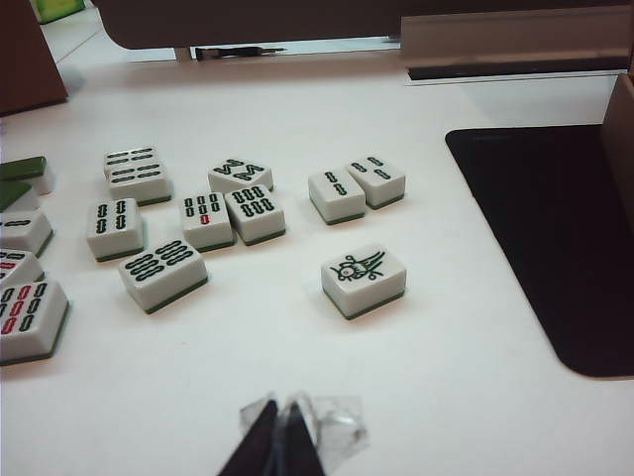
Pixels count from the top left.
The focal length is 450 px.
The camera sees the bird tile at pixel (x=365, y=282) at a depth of 26.0 cm.
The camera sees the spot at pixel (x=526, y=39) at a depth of 63.7 cm.
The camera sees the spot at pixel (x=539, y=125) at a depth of 46.3 cm.
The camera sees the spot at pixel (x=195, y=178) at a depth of 40.5 cm.
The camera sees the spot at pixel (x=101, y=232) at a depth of 30.9 cm.
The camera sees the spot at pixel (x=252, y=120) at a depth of 50.2 cm.
